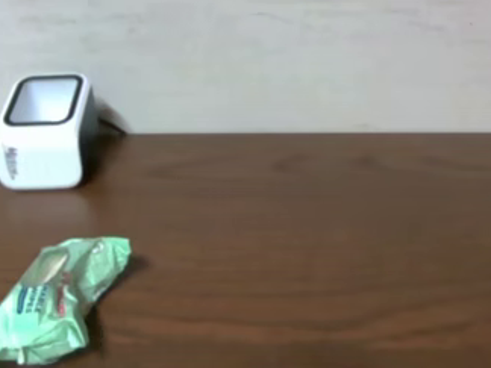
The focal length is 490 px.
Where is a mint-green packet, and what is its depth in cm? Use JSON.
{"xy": [35, 330], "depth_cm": 29.2}
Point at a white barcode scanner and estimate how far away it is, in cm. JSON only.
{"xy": [44, 129], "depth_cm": 48.2}
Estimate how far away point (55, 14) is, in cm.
56.2
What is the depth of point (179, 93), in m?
0.605
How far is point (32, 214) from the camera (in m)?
0.472
